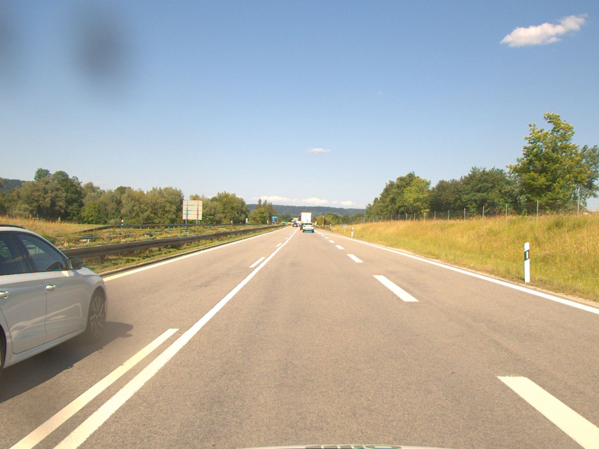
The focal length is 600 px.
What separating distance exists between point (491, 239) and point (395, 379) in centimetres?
2806

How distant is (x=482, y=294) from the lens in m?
13.1

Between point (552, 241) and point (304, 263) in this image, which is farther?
point (552, 241)

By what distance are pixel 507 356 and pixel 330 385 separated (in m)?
2.41

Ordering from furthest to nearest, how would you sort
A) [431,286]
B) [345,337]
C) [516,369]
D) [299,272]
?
[299,272] → [431,286] → [345,337] → [516,369]

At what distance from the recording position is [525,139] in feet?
132

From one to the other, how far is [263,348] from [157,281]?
883 cm

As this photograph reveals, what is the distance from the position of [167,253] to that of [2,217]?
32505 mm

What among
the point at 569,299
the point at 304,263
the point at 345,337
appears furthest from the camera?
the point at 304,263

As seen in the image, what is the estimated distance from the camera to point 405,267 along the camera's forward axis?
20.7 metres

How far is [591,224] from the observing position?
84.8 ft

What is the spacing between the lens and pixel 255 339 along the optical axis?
26.0ft

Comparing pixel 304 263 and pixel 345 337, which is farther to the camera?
pixel 304 263

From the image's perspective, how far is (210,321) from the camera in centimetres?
944

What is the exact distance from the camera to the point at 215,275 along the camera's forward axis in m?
17.6

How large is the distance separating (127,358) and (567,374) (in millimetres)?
4811

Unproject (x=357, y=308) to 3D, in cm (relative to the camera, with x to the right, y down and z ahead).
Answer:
(104, 144, 1083)

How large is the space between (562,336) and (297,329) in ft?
12.2

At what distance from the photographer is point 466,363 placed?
21.7ft

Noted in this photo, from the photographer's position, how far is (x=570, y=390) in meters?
5.55

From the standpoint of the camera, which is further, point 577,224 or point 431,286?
point 577,224

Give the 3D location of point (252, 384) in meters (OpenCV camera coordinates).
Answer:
(-0.44, 1.45, 5.74)

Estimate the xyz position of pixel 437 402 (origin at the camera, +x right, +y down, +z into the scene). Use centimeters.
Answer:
(119, 146, 518)
